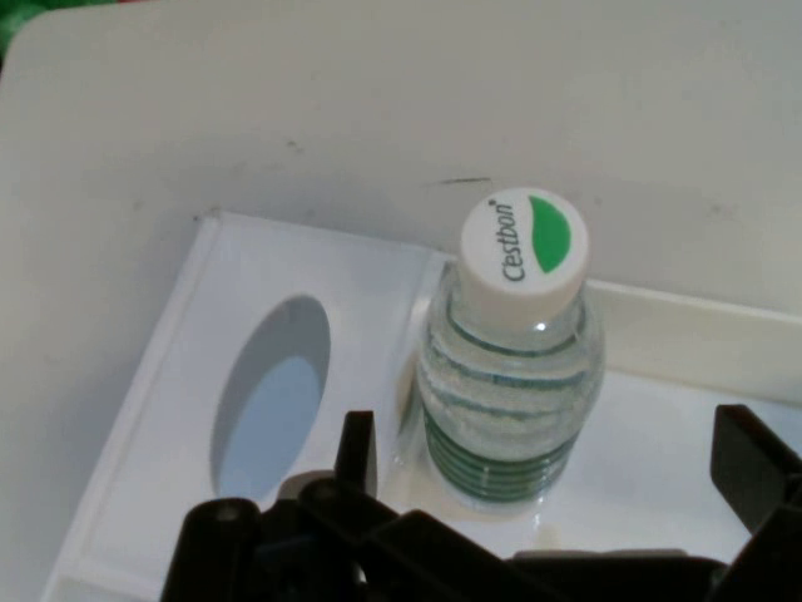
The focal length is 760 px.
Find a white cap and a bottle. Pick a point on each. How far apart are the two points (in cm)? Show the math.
White cap: pixel (524, 251), depth ~ 18.1 cm
Bottle: pixel (510, 360), depth ~ 20.7 cm
Gap in the image plane ~ 2.8 cm
Depth gap = 20.7 - 18.1 = 2.6 cm
Total distance = sqrt(gap in the image plane**2 + depth gap**2) = sqrt(2.8**2 + 2.6**2) = 3.8 cm
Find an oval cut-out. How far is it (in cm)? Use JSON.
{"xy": [277, 381], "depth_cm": 37.1}
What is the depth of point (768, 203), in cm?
39.8
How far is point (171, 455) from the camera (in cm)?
28.6
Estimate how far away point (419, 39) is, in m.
0.475
